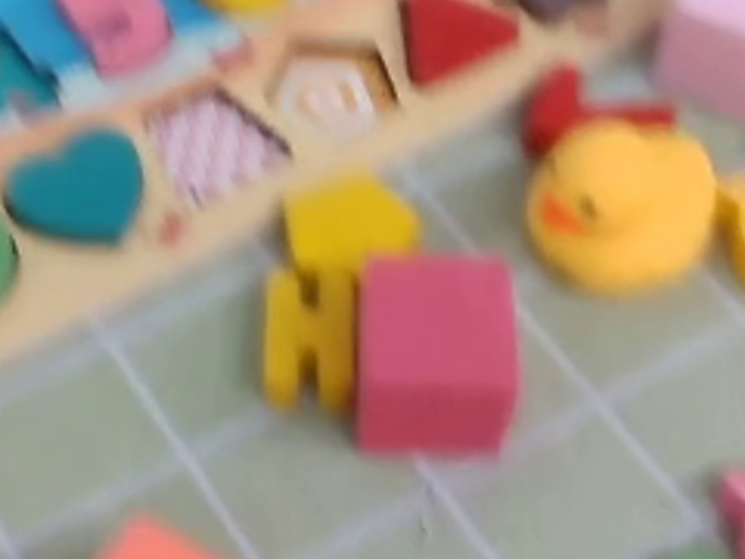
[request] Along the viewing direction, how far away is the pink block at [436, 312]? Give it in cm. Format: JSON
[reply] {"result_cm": 44}
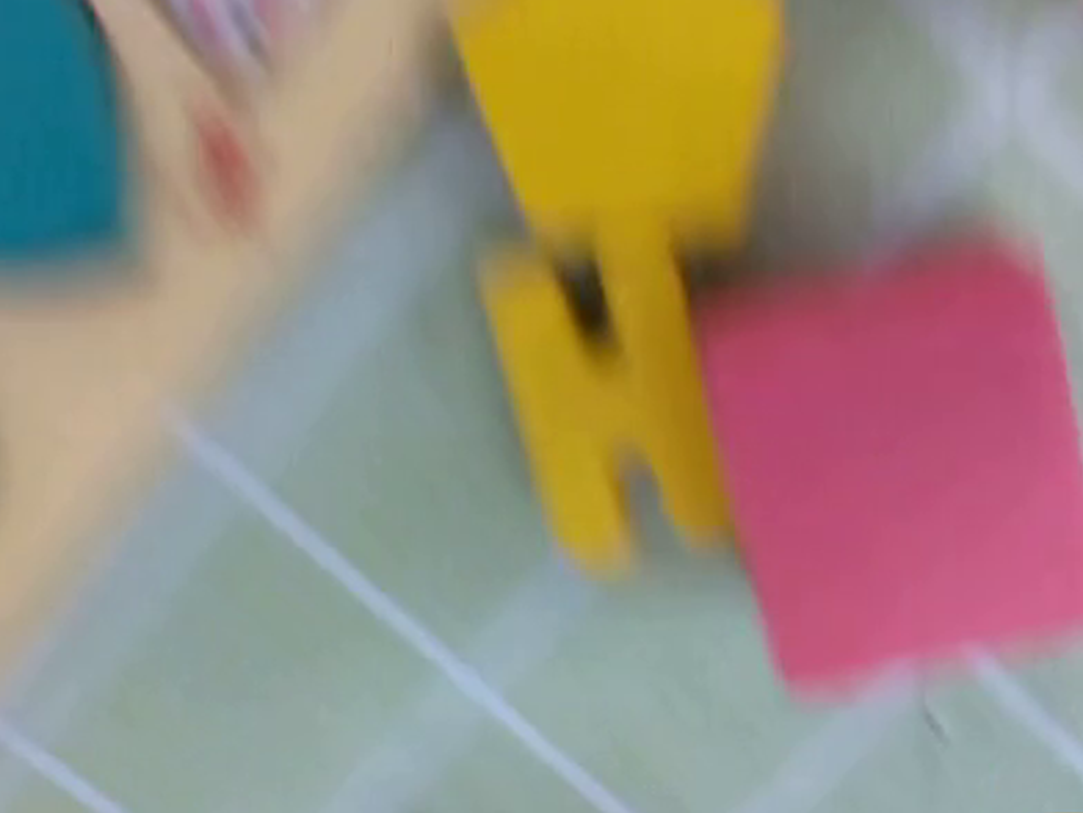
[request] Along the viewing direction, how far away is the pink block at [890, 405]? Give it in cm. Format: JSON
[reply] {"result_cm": 17}
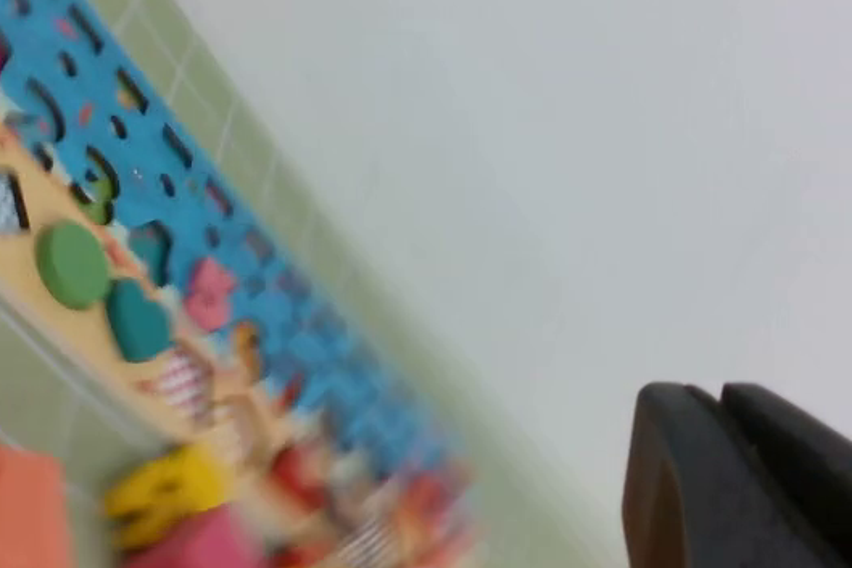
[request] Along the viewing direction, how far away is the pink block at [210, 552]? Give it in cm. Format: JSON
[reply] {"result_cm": 34}
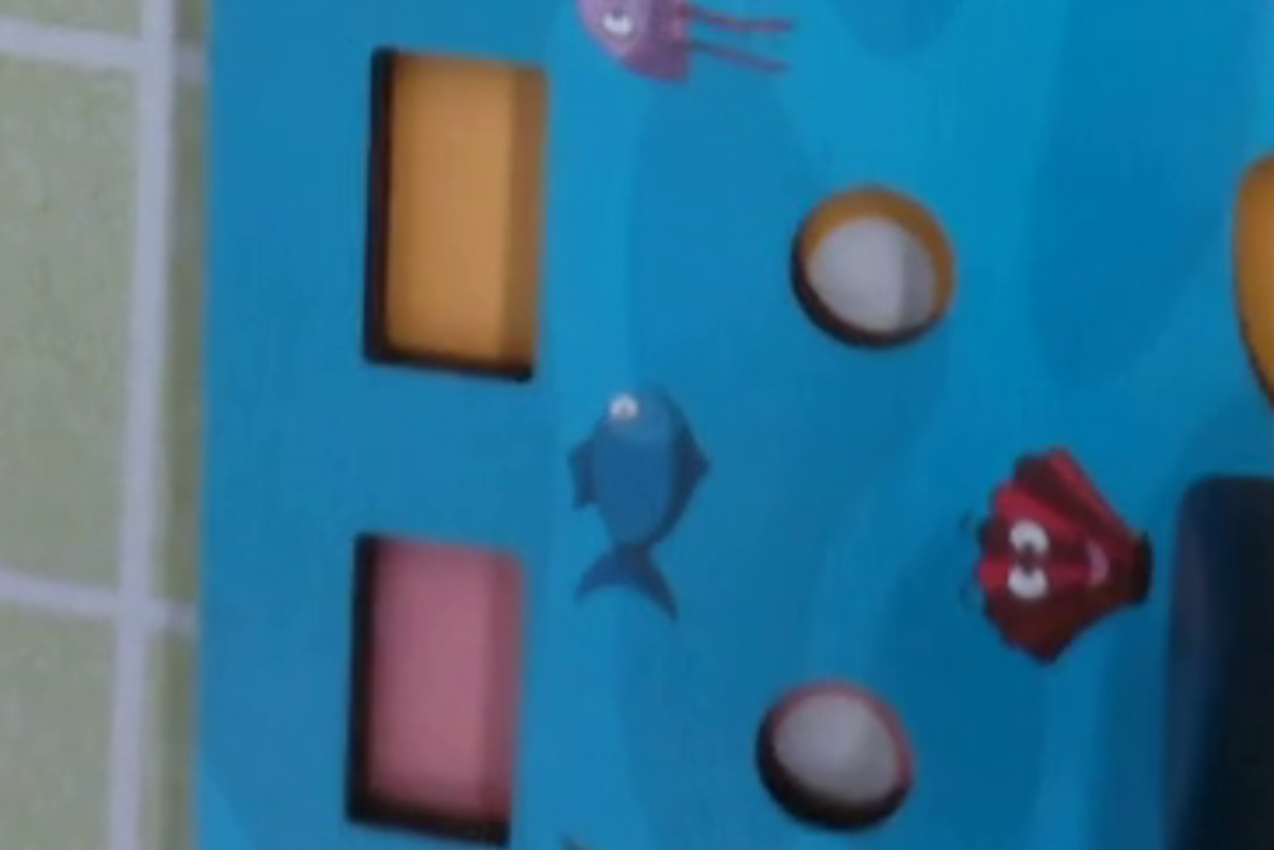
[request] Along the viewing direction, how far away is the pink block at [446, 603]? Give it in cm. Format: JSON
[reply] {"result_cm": 18}
